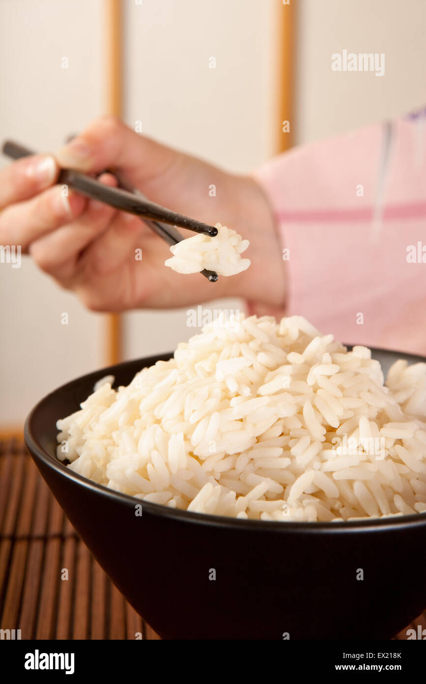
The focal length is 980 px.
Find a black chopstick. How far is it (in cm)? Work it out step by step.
Pixel: (161, 227)
Edge pixels: (108, 170), (215, 282)
Apparent span = √((215 - 108)² + (282 - 170)²) = 155 px
Actual span ≈ 5.5 cm
Depth = focal length · actual span / apparent span = 980 · 5.5 / 155 = 34.8 cm
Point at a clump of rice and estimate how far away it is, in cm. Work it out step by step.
Pixel: (210, 253)
Edge pixels: (164, 262), (246, 248)
Apparent span = √((246 - 164)² + (262 - 248)²) = 83 px
Actual span ≈ 2.7 cm
Depth = focal length · actual span / apparent span = 980 · 2.7 / 83 = 31.9 cm
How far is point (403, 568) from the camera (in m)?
0.260
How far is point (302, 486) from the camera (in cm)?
27.9
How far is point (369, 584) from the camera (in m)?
0.260
